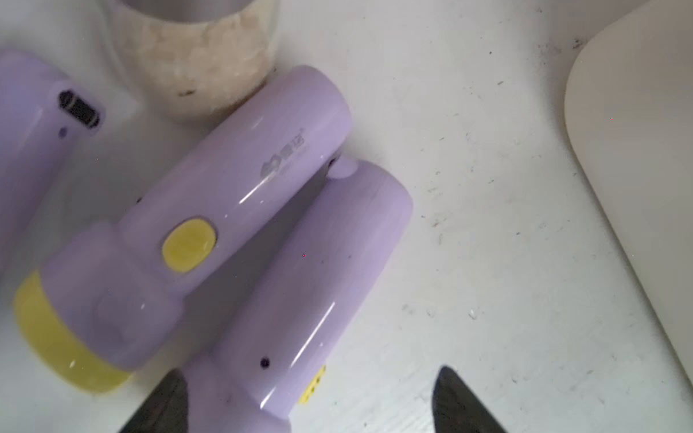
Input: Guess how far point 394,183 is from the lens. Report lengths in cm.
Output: Maybe 14.9 centimeters.
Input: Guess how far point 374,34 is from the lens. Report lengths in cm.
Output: Maybe 18.3 centimeters.
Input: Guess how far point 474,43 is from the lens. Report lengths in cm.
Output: Maybe 20.0 centimeters.
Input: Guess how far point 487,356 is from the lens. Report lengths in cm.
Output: Maybe 19.7 centimeters.
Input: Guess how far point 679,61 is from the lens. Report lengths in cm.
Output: Maybe 14.8 centimeters.
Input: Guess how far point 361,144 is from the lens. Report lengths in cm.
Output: Maybe 18.0 centimeters.
